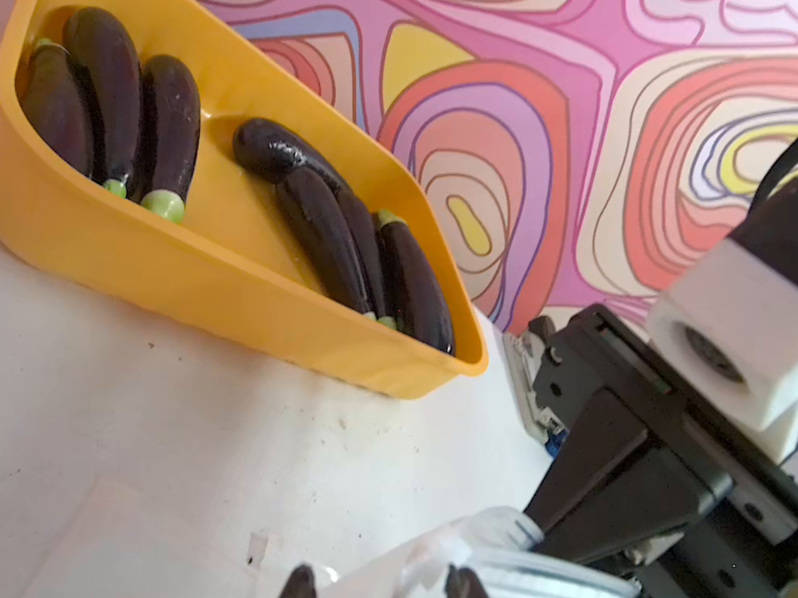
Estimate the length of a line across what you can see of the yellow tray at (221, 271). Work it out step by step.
Physical size ~ 30.7 cm
Edges: (0, 49), (447, 380)
Size in pixels = sqrt((447 - 0)**2 + (380 - 49)**2) = 556 px
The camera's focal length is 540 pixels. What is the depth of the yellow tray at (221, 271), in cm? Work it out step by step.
Distance from the camera = focal length * physical size / size in pixels = 540 * 30.7 / 556 = 29.8 cm
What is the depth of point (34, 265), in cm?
26.1
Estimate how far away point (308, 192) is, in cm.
44.0
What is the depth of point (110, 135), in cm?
31.8
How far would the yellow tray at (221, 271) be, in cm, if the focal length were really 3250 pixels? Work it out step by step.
Distance from the camera = focal length * physical size / size in pixels = 3250 * 30.7 / 556 = 179.5 cm
